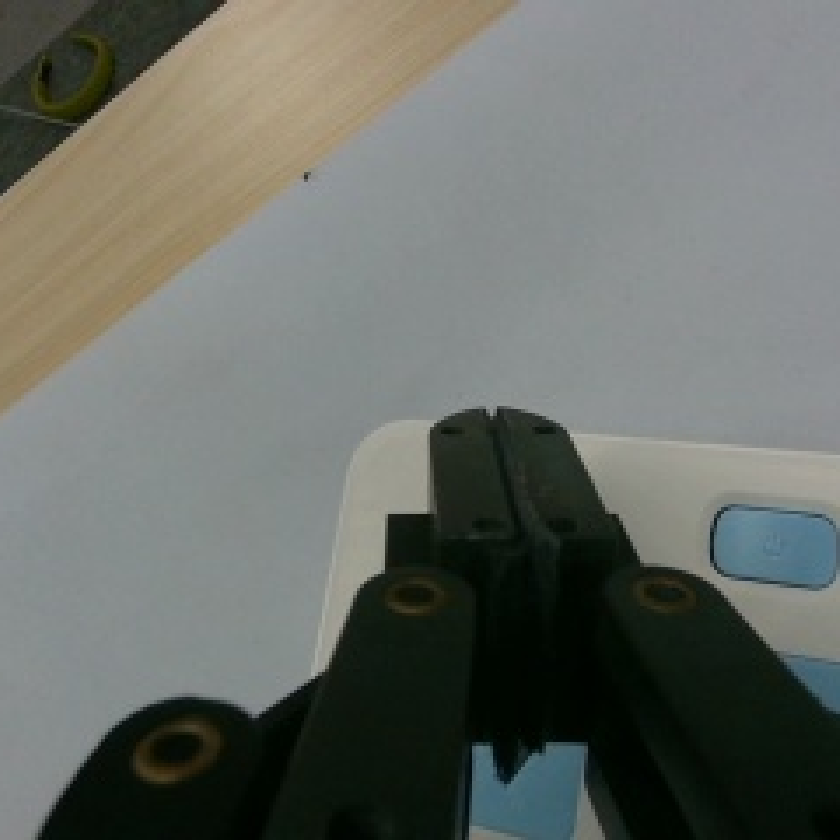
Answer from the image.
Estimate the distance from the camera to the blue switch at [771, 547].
11.6 centimetres

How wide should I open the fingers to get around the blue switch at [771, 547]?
1.1 centimetres

